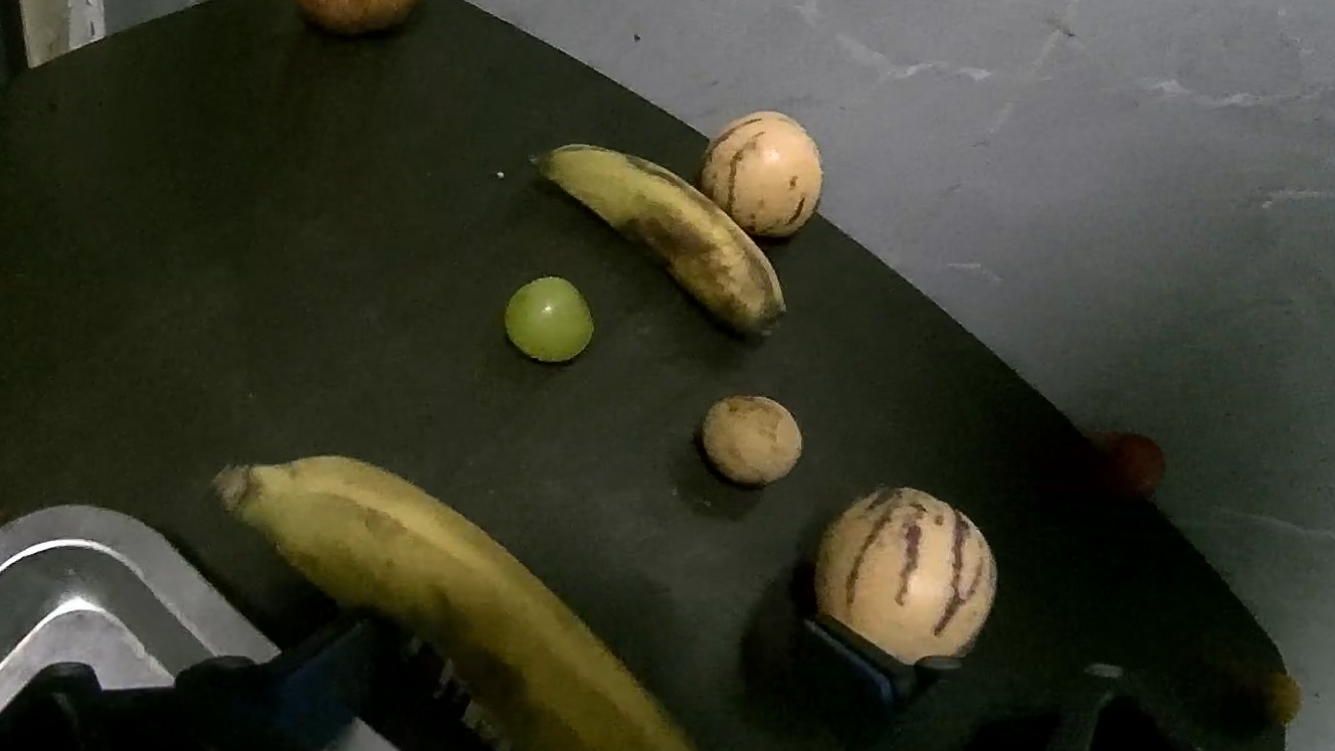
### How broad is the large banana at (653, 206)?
My estimate is 28 mm.

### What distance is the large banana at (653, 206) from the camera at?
Approximately 259 mm.

